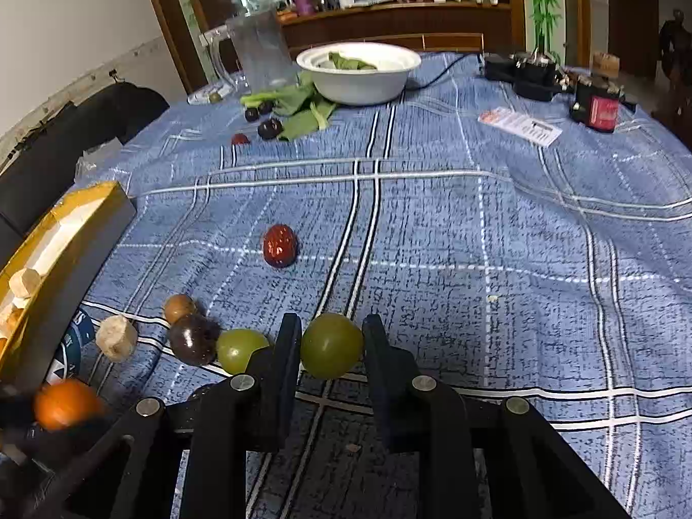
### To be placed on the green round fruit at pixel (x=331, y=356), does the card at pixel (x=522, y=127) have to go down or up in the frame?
down

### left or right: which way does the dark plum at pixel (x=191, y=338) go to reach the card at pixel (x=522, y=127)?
right

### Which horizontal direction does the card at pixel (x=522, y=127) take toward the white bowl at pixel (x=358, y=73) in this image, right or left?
left

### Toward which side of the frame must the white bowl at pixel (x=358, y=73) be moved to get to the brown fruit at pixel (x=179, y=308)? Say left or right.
left

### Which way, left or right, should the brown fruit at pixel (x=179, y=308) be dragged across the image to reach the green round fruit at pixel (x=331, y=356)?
right

